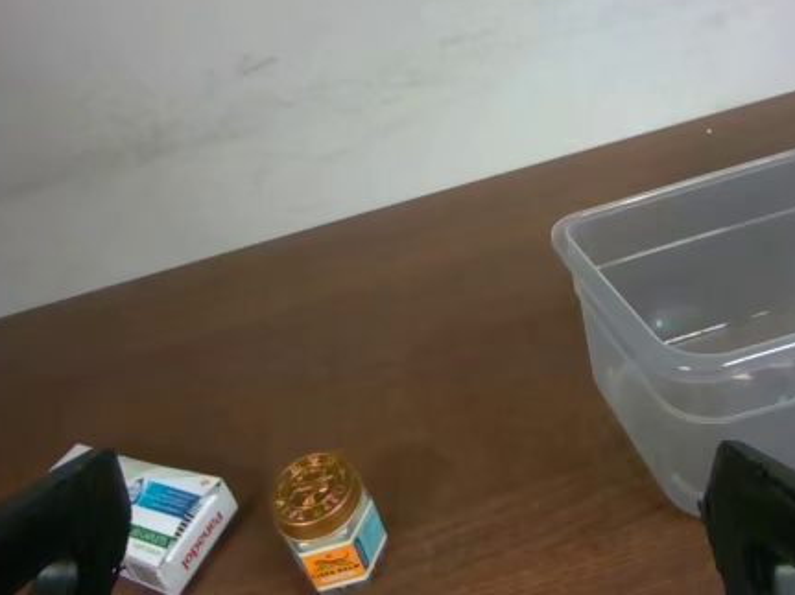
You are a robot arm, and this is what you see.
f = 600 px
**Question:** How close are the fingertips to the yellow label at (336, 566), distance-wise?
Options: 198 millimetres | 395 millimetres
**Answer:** 198 millimetres

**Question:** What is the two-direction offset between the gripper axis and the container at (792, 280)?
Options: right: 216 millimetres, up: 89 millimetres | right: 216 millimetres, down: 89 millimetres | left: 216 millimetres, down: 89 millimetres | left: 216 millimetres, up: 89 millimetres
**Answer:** right: 216 millimetres, down: 89 millimetres

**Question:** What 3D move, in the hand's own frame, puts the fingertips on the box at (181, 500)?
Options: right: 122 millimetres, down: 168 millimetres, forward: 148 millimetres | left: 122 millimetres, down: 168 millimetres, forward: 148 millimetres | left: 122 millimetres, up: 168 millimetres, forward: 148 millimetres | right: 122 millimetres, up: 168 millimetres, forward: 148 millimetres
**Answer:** left: 122 millimetres, down: 168 millimetres, forward: 148 millimetres

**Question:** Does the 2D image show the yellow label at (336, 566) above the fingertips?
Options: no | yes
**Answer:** no

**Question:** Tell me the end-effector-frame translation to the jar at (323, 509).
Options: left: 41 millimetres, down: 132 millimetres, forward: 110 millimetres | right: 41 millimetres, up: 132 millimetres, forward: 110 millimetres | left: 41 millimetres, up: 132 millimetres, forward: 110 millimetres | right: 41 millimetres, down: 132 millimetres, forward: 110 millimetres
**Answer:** left: 41 millimetres, down: 132 millimetres, forward: 110 millimetres

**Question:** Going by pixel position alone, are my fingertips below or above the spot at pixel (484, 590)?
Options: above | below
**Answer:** above

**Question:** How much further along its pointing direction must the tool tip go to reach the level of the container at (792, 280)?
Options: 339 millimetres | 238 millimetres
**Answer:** 238 millimetres

